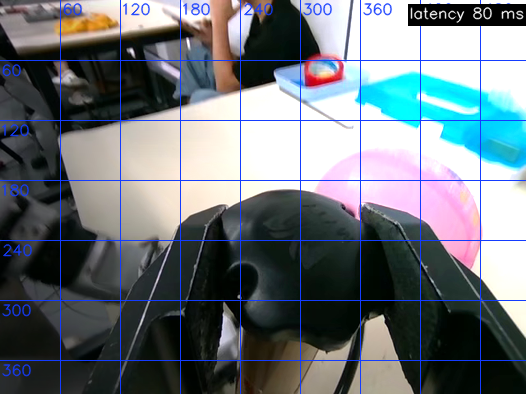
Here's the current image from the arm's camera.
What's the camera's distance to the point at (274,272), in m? 0.072
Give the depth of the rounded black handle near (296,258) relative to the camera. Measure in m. 0.073
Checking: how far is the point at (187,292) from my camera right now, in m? 0.060
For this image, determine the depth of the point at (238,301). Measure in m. 0.074
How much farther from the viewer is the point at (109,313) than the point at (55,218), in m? 0.078
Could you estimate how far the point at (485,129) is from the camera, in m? 0.506
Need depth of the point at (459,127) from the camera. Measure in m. 0.503
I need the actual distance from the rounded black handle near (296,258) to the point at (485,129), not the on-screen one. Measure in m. 0.569
